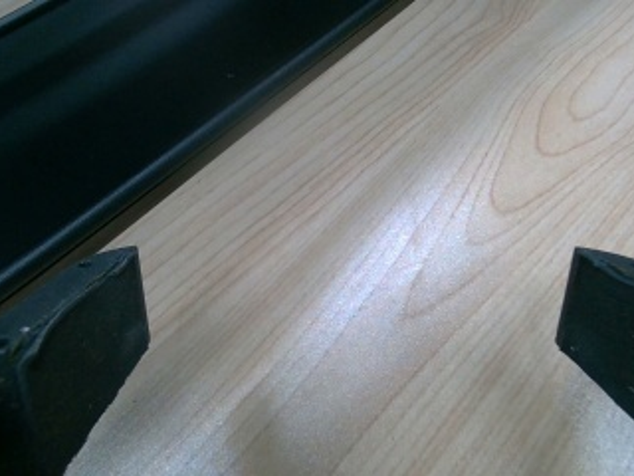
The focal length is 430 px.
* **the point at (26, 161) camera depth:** 0.20 m
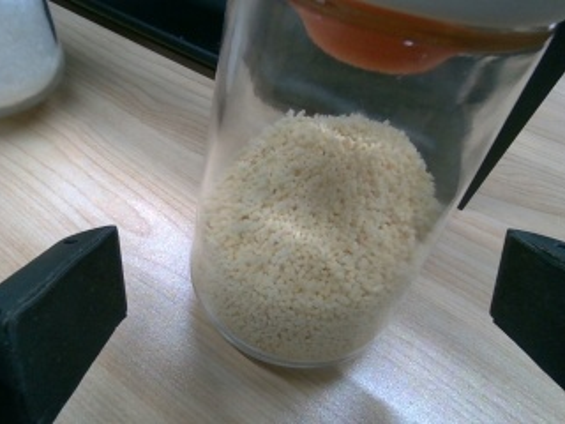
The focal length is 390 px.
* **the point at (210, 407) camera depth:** 0.12 m
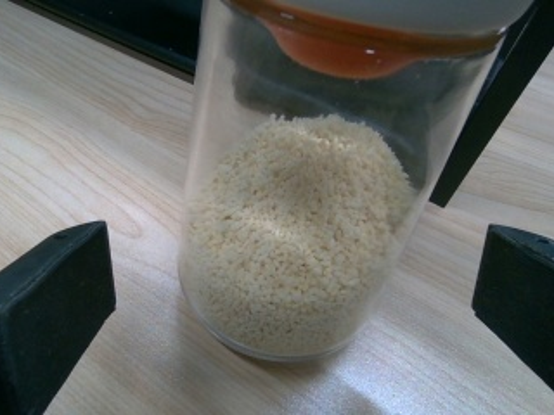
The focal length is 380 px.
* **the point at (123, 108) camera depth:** 0.22 m
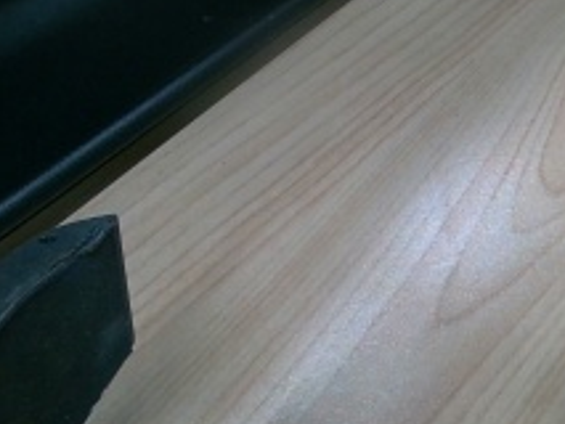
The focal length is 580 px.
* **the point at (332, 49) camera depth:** 0.22 m
